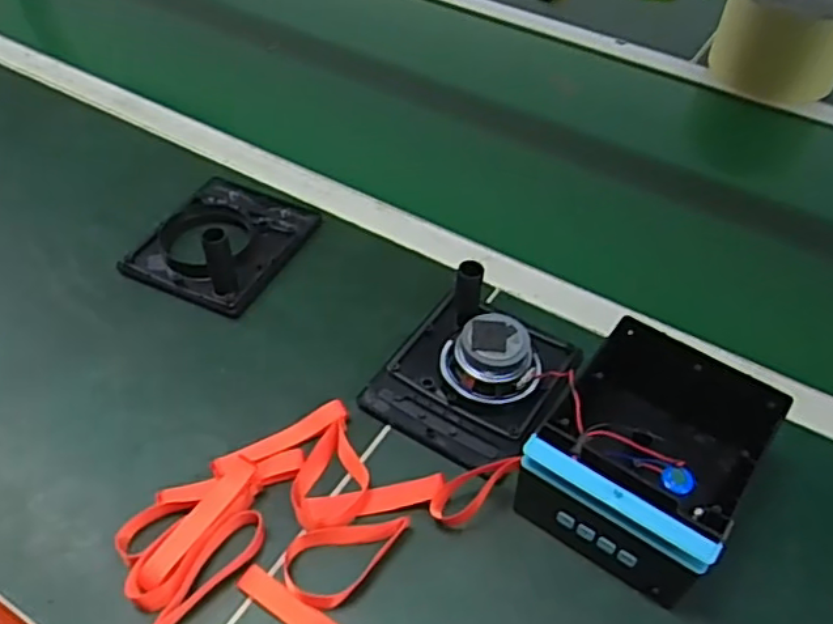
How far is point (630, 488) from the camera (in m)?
0.45
